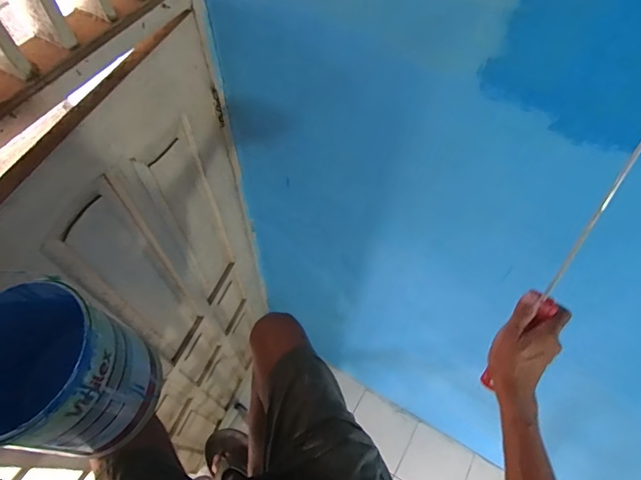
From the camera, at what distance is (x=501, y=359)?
47.4 centimetres

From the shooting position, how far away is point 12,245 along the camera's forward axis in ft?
1.900

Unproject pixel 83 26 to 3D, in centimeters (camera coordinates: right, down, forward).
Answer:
(-38.1, -34.2, 63.9)

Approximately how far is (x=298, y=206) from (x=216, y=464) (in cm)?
74.6

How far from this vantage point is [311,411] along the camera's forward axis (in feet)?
1.857

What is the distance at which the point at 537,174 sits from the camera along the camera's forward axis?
2.835 ft

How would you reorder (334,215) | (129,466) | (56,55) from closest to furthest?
(129,466) < (56,55) < (334,215)

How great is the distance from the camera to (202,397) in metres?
1.691

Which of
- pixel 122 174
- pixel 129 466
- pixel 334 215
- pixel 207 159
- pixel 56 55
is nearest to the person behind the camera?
pixel 129 466

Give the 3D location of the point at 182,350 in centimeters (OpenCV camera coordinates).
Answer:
(-46.0, 36.7, 132.5)

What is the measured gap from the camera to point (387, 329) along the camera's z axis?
5.316 ft

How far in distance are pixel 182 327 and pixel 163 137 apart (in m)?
0.658

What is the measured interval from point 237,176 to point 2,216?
0.711 metres

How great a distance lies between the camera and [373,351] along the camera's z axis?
69.22 inches

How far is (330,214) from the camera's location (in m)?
1.302

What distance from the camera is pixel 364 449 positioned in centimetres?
56.0

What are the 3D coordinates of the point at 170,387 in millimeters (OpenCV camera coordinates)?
(-495, 486, 1316)

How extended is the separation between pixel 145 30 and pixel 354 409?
2274 millimetres

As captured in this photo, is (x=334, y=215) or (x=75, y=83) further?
(x=334, y=215)

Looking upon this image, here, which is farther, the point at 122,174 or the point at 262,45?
the point at 262,45

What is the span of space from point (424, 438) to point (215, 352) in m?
1.272

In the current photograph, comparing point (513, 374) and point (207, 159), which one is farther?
point (207, 159)

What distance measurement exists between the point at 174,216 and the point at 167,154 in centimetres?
18.0
